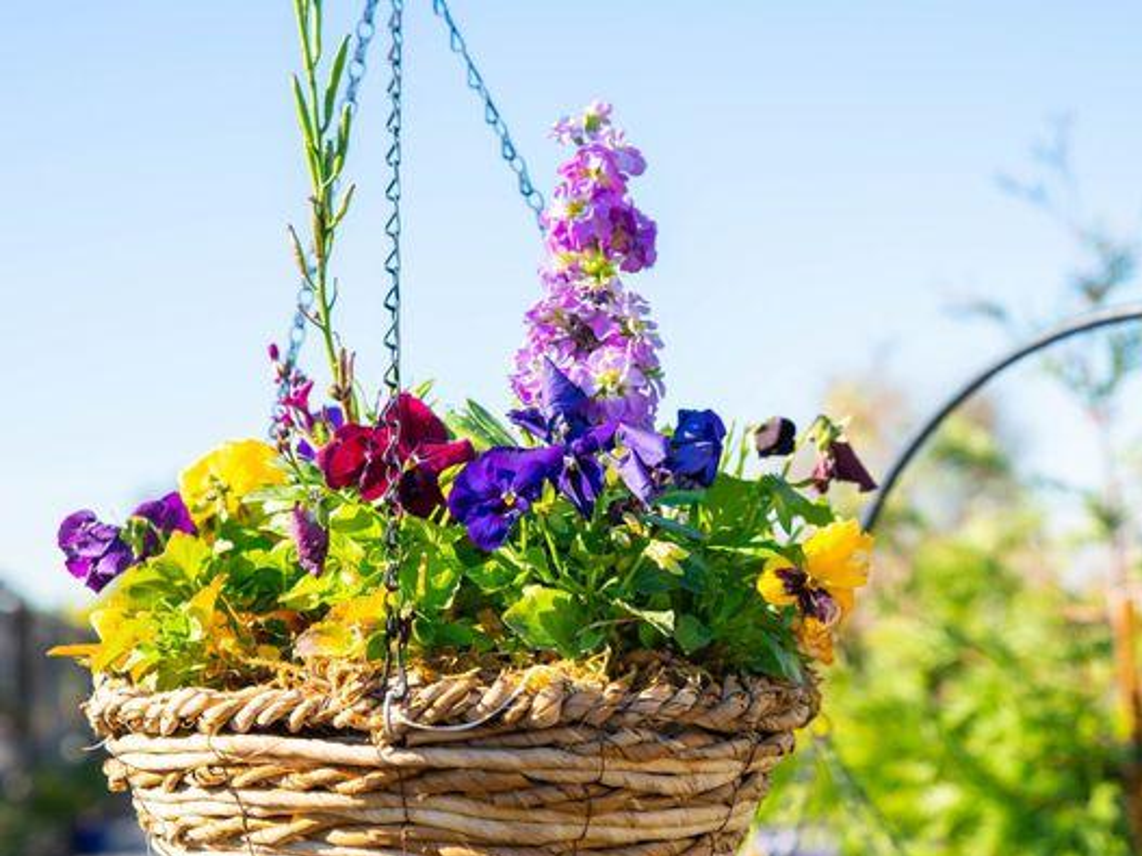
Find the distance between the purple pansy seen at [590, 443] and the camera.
about 87.3 cm
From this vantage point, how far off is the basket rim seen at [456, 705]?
about 82.7 cm
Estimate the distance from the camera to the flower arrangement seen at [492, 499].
about 86.7 cm
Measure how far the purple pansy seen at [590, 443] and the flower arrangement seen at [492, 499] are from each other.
about 4.6 cm
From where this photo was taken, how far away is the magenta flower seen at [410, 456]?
about 87.8 cm
